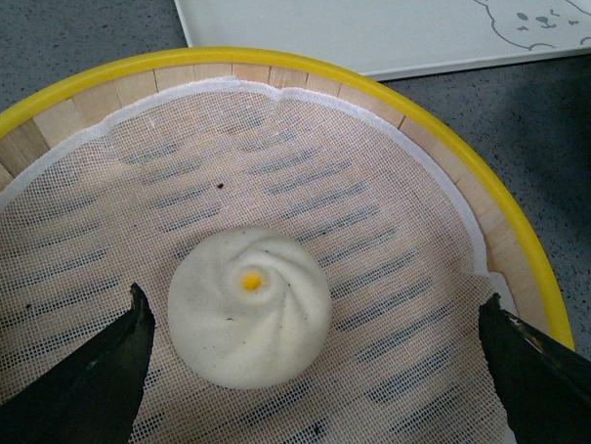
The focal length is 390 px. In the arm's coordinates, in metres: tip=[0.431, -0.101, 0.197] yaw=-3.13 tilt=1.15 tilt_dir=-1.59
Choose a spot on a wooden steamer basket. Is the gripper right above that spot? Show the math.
Wooden steamer basket: pixel (19, 136)
Where the gripper would land: (299, 350)
Offset right in the image ≈ -0.105 m
Offset up in the image ≈ 0.071 m
Image right, in the arm's axes = (cos(yaw), sin(yaw)) = (cos(-3.13), sin(-3.13)) = (-1.000, -0.012)
Image up, in the arm's axes = (-sin(yaw), cos(yaw)) = (0.012, -1.000)
Move = offset right * image right + offset up * image up = -0.105 * (-1.000, -0.012) + 0.071 * (0.012, -1.000) = (0.106, -0.070) m
Goal = tip + move = (0.431, -0.101) + (0.106, -0.070) = (0.537, -0.171) m
Length of the move = sqrt(0.106^2 + (-0.070)^2) = 0.127 m
Lined up (within 0.02 m)? 0.127 >= 0.02, so no
